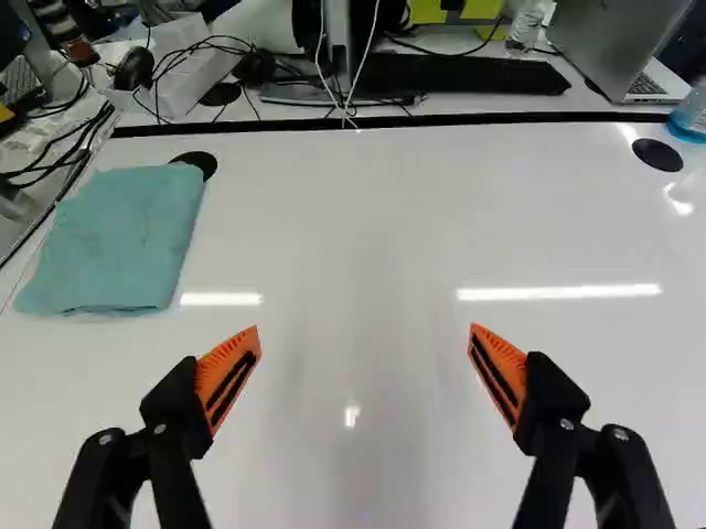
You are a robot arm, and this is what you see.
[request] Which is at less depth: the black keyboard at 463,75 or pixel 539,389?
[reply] pixel 539,389
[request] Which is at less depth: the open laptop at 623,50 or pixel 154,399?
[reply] pixel 154,399
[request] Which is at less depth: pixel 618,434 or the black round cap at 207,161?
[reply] pixel 618,434
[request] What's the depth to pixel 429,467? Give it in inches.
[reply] 9.5
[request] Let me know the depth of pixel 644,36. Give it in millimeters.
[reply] 417
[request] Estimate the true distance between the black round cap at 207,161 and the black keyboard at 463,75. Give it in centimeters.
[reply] 53.0
